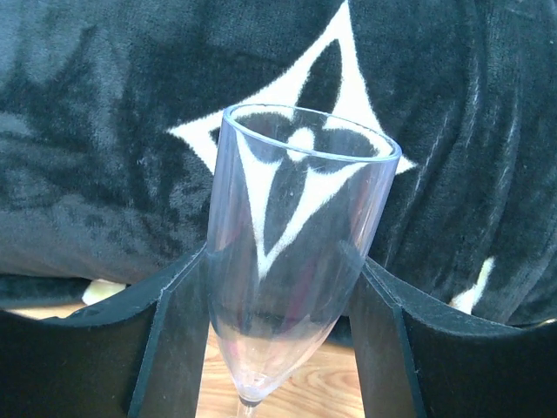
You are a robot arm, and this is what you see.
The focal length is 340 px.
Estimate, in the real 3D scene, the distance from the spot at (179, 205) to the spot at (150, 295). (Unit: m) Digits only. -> 0.118
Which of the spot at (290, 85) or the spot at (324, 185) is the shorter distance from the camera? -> spot at (324, 185)
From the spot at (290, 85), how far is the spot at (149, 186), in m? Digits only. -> 0.106
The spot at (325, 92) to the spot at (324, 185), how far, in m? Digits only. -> 0.122
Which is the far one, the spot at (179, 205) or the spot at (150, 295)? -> spot at (179, 205)
